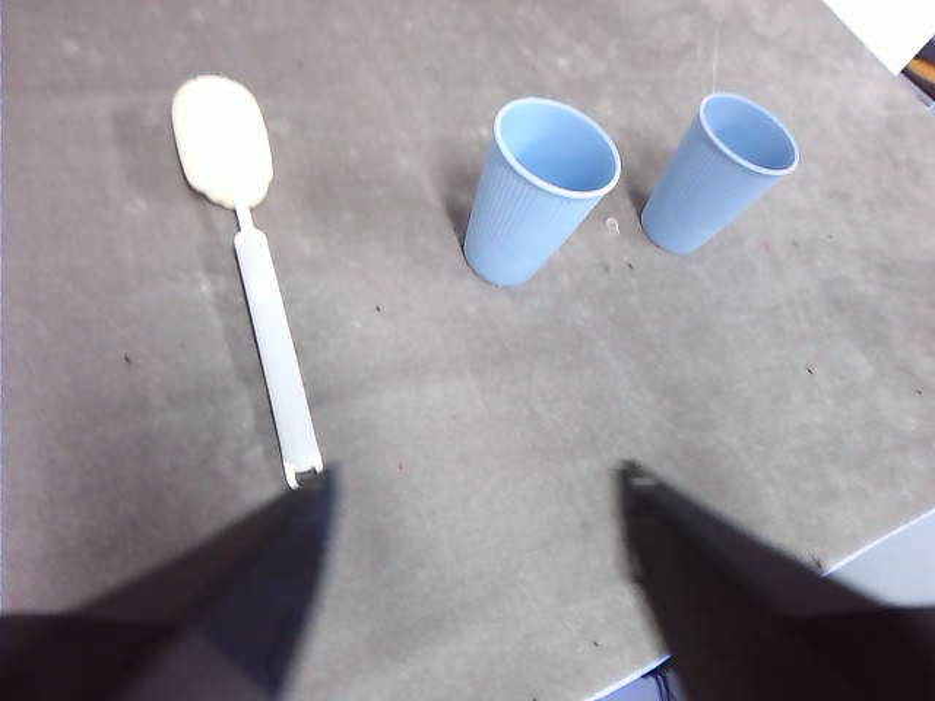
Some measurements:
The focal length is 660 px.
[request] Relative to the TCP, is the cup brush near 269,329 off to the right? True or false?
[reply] false
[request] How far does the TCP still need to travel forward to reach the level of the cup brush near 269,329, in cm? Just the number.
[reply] 24.1
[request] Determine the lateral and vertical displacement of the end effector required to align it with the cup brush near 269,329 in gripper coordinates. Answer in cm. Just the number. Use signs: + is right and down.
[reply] -11.8, 4.8
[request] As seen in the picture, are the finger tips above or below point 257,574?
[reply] above
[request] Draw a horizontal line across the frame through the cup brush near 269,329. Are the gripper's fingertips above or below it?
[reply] below
